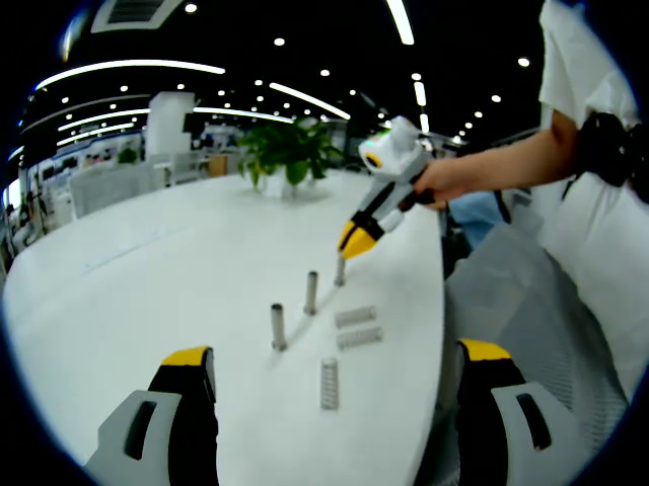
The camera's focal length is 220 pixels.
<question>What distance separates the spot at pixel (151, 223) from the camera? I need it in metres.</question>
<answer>Its depth is about 0.439 m.</answer>
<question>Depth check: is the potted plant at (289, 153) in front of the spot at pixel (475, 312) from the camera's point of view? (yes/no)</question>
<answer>No.</answer>
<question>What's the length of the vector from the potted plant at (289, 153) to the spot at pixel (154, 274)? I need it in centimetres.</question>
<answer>Around 53.8 cm.</answer>
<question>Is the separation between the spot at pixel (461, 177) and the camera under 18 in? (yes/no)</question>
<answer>Yes.</answer>
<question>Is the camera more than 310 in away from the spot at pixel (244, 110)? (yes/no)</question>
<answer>No.</answer>
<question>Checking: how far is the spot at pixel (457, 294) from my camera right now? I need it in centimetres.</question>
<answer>It's 31.6 cm away.</answer>
